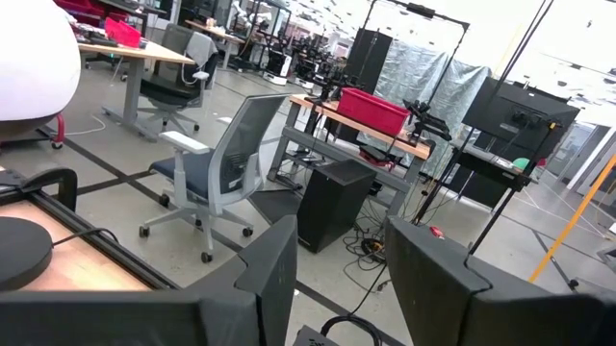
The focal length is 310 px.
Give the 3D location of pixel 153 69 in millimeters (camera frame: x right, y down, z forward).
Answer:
(-1460, -994, 2882)

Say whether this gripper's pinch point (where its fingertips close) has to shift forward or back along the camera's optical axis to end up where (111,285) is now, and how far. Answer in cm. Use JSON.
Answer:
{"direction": "forward", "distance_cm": 36.0}

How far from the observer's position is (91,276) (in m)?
0.473

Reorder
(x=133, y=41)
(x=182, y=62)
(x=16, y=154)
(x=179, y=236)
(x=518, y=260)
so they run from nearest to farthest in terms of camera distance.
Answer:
(x=179, y=236)
(x=16, y=154)
(x=133, y=41)
(x=182, y=62)
(x=518, y=260)

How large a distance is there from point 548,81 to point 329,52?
118.33 inches

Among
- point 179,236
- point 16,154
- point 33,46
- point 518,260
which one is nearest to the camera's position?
point 33,46

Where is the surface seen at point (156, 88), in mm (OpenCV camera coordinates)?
(-1373, -779, 2764)

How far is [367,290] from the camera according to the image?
78.49 inches

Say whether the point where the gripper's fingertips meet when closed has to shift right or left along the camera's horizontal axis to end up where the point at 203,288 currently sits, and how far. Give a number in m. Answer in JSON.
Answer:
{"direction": "left", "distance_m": 0.030}

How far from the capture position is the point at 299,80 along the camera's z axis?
533.2 centimetres

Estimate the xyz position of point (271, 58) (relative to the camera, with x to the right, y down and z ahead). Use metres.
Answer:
(-0.643, -2.028, 5.331)

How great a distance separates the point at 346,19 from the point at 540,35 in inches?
100.71

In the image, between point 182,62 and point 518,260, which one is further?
point 518,260

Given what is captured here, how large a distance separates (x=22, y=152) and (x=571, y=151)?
6864mm

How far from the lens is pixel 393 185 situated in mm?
2528

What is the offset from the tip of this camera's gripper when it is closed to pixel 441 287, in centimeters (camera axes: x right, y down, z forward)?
(1.9, 0.6, -4.1)

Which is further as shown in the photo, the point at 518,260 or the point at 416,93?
the point at 416,93

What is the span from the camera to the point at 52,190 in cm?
61.3

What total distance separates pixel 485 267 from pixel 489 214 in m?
4.978

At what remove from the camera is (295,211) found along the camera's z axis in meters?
2.467

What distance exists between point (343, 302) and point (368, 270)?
0.430m

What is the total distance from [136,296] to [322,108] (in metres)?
2.535

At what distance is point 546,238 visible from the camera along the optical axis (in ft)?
14.037

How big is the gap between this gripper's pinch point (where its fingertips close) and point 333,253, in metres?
2.220

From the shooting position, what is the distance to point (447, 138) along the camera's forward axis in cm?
251.3

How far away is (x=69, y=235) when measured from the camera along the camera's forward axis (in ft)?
1.687
